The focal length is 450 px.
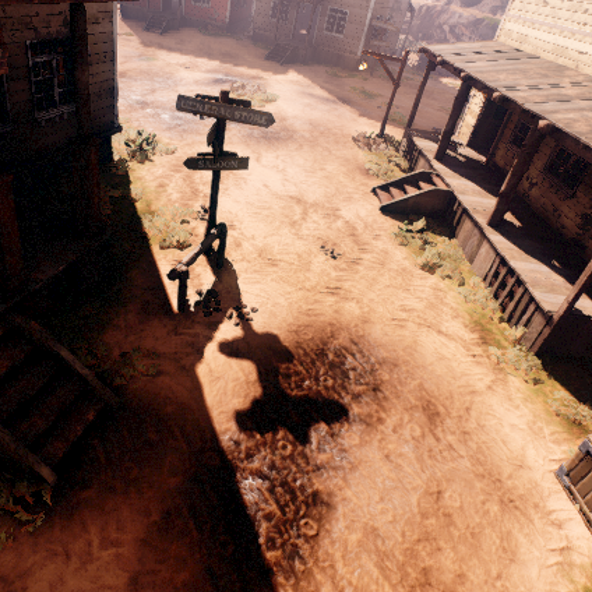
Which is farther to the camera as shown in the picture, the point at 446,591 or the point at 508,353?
the point at 508,353

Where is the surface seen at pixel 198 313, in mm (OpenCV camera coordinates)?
(-1714, 261, 7764)

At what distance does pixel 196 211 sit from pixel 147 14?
2500 centimetres

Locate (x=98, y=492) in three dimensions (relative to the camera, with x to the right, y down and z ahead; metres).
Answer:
(-2.28, 2.20, 5.26)

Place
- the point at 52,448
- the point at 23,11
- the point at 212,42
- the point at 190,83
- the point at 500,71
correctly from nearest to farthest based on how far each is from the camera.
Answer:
the point at 52,448, the point at 23,11, the point at 500,71, the point at 190,83, the point at 212,42

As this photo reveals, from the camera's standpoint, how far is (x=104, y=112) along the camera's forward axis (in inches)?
403

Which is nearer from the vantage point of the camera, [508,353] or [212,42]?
[508,353]

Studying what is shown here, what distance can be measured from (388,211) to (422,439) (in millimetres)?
7083

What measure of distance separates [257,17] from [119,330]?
2835 centimetres

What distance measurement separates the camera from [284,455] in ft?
20.2

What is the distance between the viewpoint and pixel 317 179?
13264 millimetres

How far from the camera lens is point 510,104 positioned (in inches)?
377

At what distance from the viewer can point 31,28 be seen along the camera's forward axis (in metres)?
7.40

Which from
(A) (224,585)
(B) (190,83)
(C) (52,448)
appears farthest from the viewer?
(B) (190,83)

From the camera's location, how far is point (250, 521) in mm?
5441

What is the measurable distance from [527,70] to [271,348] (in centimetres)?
945

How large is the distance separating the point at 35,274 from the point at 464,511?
6.57m

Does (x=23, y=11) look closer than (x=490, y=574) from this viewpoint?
No

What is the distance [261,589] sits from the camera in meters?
4.96

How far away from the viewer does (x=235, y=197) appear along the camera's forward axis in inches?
447

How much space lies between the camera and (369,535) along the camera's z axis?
566cm

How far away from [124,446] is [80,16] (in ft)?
18.1

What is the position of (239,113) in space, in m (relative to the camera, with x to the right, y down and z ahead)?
(-0.98, -3.16, 7.30)
